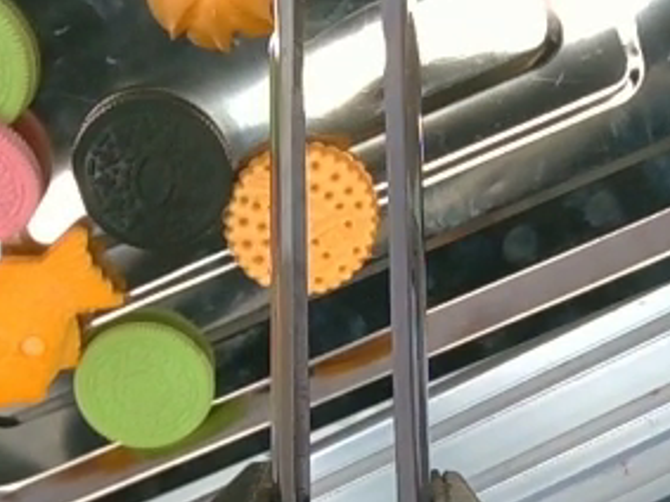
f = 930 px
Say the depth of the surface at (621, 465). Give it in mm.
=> The depth is 345 mm.
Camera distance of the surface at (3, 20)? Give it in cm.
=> Approximately 26.2 cm.
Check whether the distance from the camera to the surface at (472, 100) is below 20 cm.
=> no
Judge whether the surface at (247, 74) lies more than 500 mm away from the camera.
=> no
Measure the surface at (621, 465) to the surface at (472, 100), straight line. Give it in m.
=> Around 0.156 m.
